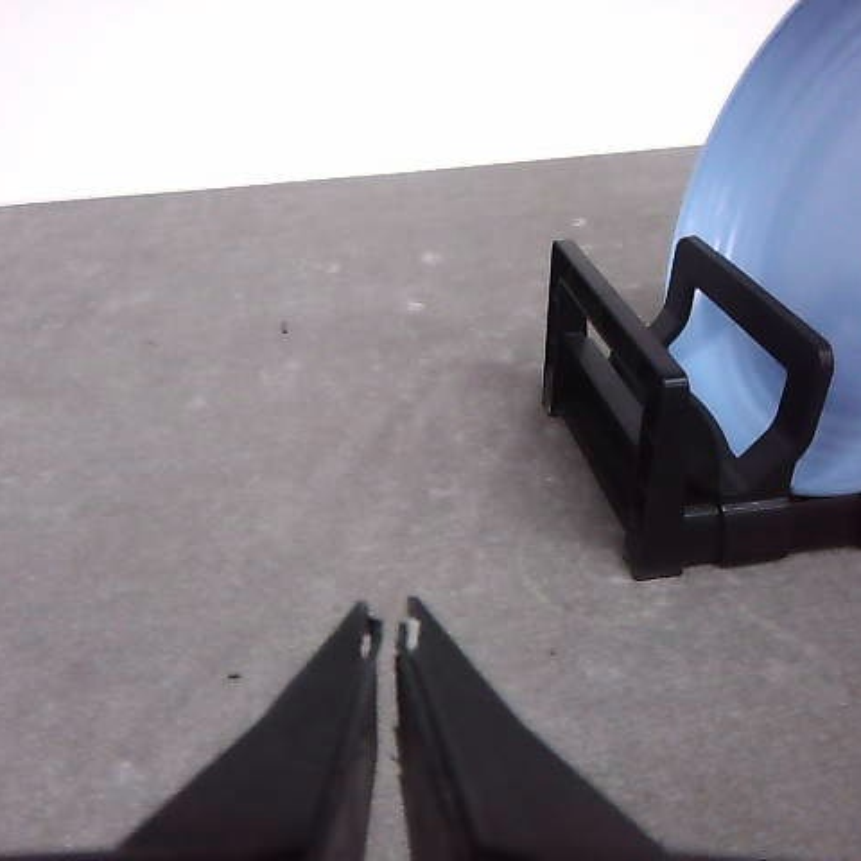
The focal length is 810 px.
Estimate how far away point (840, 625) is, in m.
0.26
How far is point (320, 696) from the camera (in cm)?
9.2
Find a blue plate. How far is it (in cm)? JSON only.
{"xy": [813, 189], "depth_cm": 33.4}
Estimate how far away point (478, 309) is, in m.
0.47
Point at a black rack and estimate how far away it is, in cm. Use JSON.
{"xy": [693, 503], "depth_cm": 28.0}
